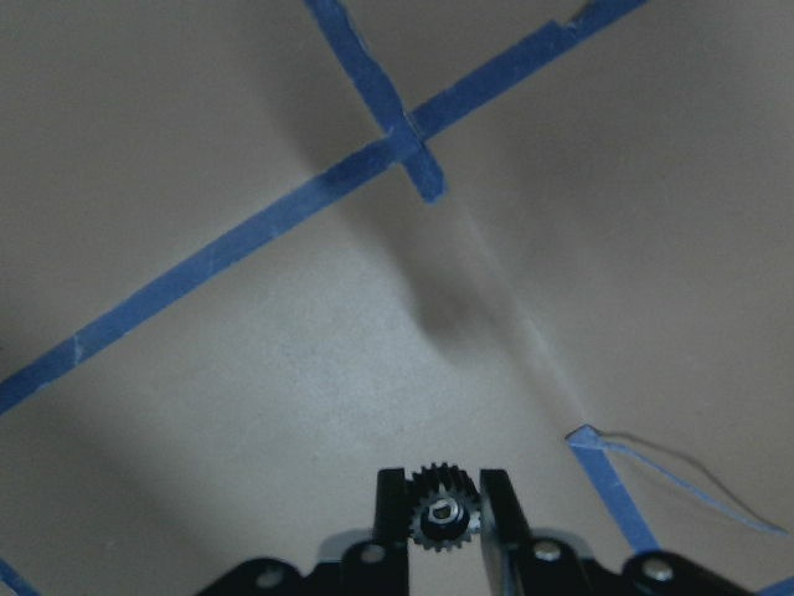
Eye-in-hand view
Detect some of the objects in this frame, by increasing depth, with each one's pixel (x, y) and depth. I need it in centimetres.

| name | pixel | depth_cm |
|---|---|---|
| blue tape strip | [505, 70] | 17.3 |
| blue tape strip | [367, 76] | 17.4 |
| blue tape strip | [584, 442] | 21.5 |

